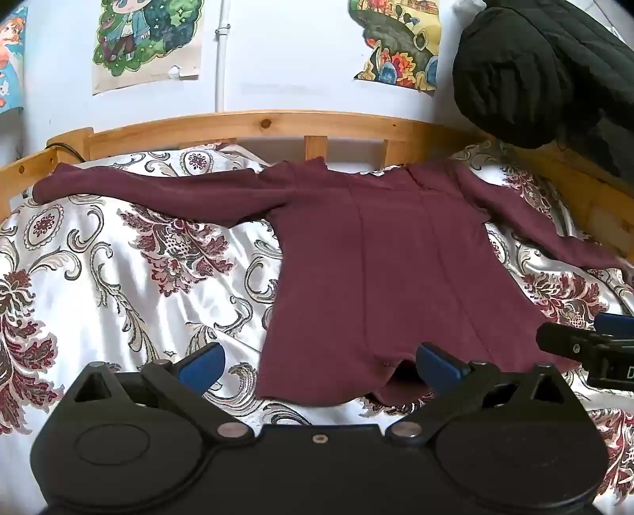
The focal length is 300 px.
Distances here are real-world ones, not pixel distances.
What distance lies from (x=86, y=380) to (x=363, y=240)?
391 mm

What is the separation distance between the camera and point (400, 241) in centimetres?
42.7

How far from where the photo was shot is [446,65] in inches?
23.52

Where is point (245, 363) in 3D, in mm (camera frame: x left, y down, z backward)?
(64, 78, -242)

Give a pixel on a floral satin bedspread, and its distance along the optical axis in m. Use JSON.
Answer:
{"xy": [119, 277], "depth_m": 0.247}

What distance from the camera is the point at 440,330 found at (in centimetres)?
31.0

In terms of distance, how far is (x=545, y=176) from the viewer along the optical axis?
55.1cm

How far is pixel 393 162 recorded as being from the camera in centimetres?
64.4

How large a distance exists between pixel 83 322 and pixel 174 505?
0.249m

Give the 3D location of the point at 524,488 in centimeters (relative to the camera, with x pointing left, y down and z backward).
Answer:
(-3.7, 3.9, -3.3)

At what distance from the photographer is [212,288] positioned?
1.086 feet

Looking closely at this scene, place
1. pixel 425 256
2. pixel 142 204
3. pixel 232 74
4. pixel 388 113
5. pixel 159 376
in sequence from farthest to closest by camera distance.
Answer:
pixel 388 113
pixel 232 74
pixel 425 256
pixel 142 204
pixel 159 376

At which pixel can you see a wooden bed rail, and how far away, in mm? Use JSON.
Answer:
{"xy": [258, 127], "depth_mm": 523}

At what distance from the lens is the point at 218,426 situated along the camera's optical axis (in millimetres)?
59

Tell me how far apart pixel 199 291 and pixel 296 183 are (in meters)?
0.290

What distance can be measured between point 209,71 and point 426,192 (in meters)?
0.515

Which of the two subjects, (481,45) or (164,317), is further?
(481,45)

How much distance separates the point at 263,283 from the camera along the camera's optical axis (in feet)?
1.146

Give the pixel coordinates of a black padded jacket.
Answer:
[547,67]

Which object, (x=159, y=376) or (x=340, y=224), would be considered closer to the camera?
(x=159, y=376)
